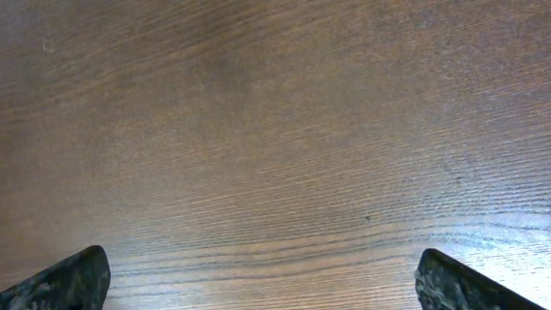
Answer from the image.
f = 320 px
Pixel (110, 122) is more remote from the camera than pixel (432, 202) by 3.7 cm.
From where the picture was taken, pixel (206, 251) is about 24.8 cm away.
From pixel (97, 45) to pixel (110, 122) it is 6.1 cm.
In terms of distance to the camera, between pixel (517, 50) and pixel (97, 45) the larger belongs to pixel (97, 45).
